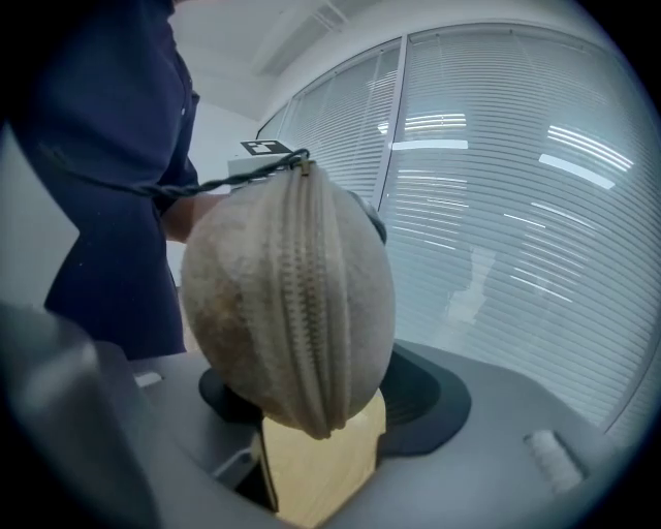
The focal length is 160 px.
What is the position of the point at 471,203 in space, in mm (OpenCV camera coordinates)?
(369, -159, 314)

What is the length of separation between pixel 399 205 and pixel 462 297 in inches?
12.91

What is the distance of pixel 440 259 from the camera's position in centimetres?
37.9

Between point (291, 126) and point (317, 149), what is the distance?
24.14 inches

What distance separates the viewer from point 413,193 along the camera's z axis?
42.7 centimetres

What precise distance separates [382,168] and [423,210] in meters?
0.22

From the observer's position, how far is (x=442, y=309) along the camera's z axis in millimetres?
368

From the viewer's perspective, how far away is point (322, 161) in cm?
73.7

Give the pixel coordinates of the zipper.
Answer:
(305, 311)

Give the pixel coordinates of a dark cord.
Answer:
(220, 184)

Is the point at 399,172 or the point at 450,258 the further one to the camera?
the point at 399,172

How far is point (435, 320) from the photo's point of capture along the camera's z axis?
0.38 metres

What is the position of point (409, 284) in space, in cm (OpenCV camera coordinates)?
(23.5, 6.4, 43.9)

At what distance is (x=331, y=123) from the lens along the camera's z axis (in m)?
0.70

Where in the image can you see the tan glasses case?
(227, 301)

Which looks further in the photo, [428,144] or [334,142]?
[334,142]

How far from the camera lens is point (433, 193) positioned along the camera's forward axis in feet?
1.26

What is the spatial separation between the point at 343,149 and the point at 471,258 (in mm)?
681

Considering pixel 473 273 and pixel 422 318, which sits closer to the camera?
pixel 473 273

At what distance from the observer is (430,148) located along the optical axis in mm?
375
